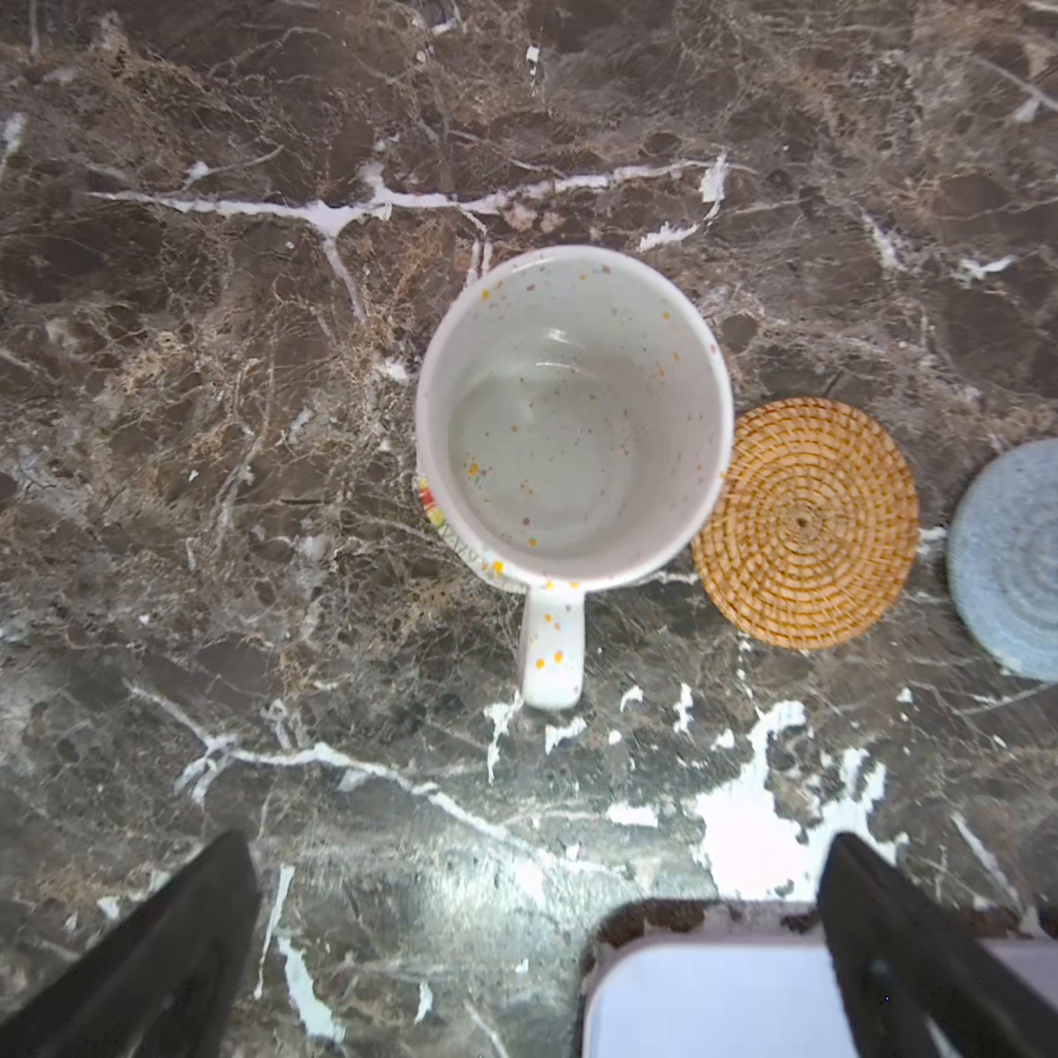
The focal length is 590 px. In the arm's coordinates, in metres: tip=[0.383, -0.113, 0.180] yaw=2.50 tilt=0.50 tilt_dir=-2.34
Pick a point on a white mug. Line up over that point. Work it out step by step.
White mug: at (573, 413)
Spot straight below the gripper: (499, 661)
Error right in the picture ≈ 0.031 m
Error up in the picture ≈ 0.102 m
Picture right, in the arm's axes = (cos(yaw), sin(yaw)) = (cos(2.50), sin(2.50)) = (-0.801, 0.598)
Picture up, in the arm's axes = (-sin(yaw), cos(yaw)) = (-0.598, -0.801)
Move = error right · picture right + error up · picture up = 0.031 · (-0.801, 0.598) + 0.102 · (-0.598, -0.801) = (-0.086, -0.063) m
Goal = tip + move = (0.383, -0.113) + (-0.086, -0.063) = (0.297, -0.176) m
Distance to move = √((-0.086)² + (-0.063)²) = 0.107 m
Lined up already (within 0.02 m)? 0.107 ≥ 0.02, so no
